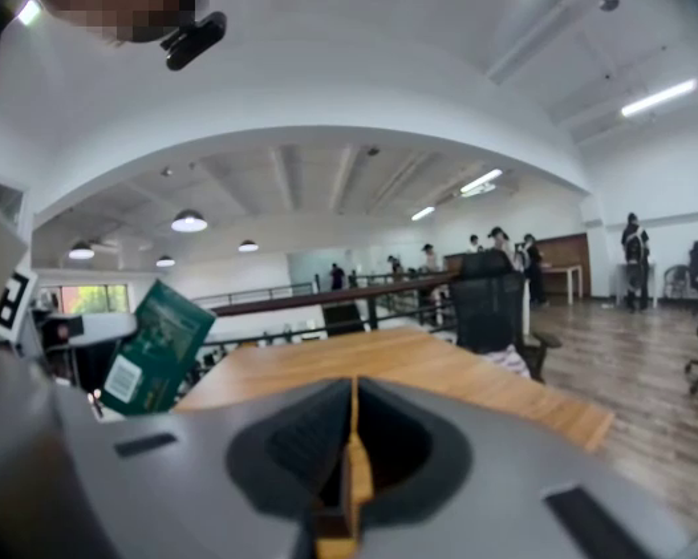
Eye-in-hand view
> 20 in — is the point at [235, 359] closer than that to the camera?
no
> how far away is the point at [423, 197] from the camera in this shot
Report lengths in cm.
roughly 553.0 cm
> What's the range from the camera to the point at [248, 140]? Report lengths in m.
roughly 1.228 m
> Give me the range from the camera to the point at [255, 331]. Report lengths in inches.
roughly 232.4 in
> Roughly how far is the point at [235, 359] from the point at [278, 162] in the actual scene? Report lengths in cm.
roughly 430.6 cm
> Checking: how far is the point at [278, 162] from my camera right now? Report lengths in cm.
roughly 385.3 cm
